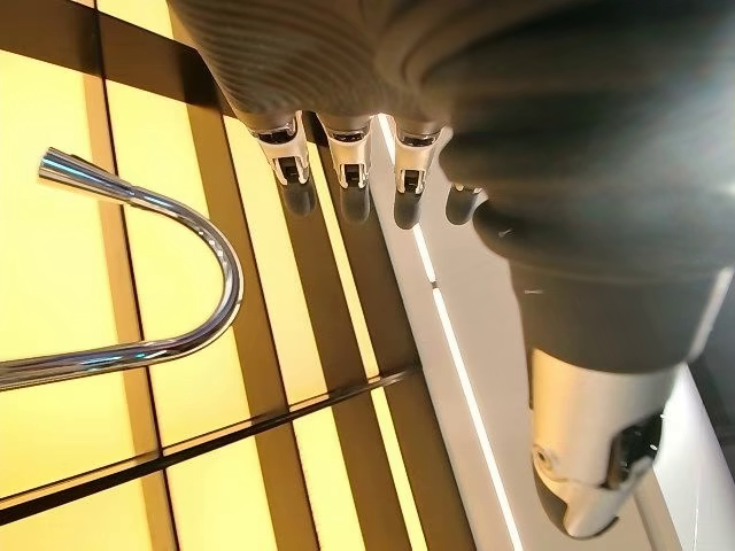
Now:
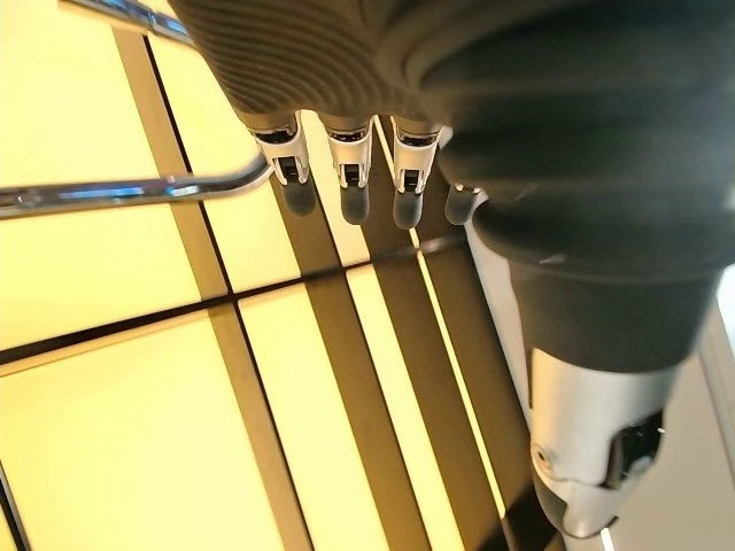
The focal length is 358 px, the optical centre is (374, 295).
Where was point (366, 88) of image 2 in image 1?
on the gripper
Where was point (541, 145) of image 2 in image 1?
on the gripper
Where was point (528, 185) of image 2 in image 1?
on the gripper
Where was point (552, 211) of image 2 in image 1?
on the gripper
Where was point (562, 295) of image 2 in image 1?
on the gripper
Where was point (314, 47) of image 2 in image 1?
on the gripper
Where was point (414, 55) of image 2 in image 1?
on the gripper
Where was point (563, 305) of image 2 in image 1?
on the gripper
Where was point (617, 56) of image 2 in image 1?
on the gripper
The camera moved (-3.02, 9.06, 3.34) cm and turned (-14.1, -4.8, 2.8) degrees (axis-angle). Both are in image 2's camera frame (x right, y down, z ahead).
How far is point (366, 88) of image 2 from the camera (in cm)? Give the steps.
Same point in image 1: it moves with the camera, so can't triangulate
Depth by eye ≈ 7.9 cm
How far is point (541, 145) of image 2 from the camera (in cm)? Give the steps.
Same point in image 1: it moves with the camera, so can't triangulate
Depth by eye ≈ 5.8 cm
